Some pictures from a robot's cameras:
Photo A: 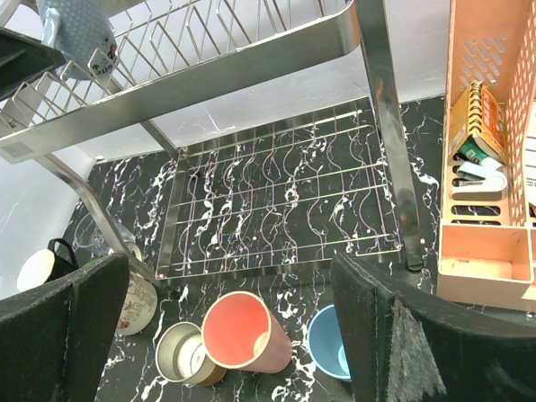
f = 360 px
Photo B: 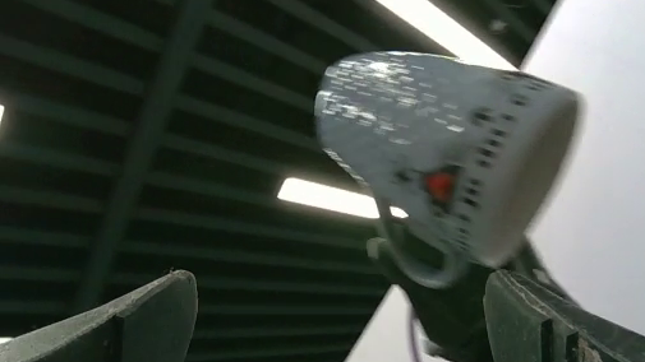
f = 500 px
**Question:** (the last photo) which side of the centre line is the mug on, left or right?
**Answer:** Right.

